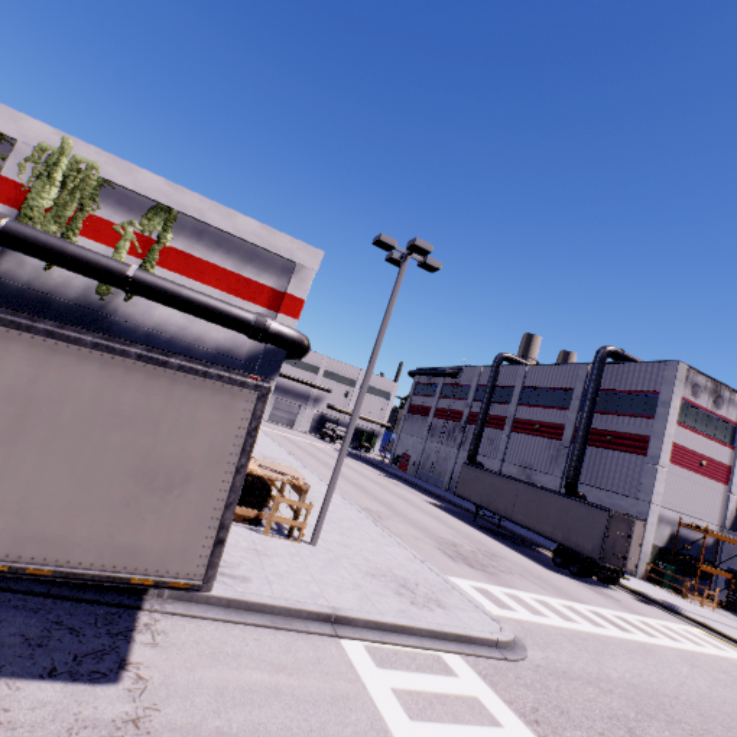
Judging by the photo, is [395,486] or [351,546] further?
[395,486]

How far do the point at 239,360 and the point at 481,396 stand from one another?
122ft

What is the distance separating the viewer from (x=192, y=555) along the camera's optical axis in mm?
6128

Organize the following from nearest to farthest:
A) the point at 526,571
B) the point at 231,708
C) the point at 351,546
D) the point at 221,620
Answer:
the point at 231,708
the point at 221,620
the point at 351,546
the point at 526,571

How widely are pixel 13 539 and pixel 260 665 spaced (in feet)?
13.8

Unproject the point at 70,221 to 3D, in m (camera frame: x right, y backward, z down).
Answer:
(-11.44, -18.16, -5.68)

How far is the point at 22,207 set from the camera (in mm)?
17311

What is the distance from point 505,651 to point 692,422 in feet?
96.2

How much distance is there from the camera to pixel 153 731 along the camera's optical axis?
566 cm

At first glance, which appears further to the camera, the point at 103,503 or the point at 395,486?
the point at 395,486

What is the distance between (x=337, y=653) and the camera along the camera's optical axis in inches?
345

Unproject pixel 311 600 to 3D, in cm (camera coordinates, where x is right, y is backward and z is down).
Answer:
(-118, -1011, 491)

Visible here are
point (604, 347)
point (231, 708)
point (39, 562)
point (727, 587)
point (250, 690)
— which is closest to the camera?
point (39, 562)

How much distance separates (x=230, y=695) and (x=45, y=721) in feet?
7.20

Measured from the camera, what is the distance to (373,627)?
33.1 ft

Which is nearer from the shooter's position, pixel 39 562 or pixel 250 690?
pixel 39 562

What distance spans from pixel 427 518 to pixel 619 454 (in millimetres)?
15871

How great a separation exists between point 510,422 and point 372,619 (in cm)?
3844

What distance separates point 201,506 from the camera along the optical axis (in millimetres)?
6165

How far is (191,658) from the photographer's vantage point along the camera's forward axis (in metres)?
7.29

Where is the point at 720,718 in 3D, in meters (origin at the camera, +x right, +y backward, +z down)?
(8.62, -11.26, 8.54)

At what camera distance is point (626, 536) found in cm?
2376

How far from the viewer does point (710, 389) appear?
108ft
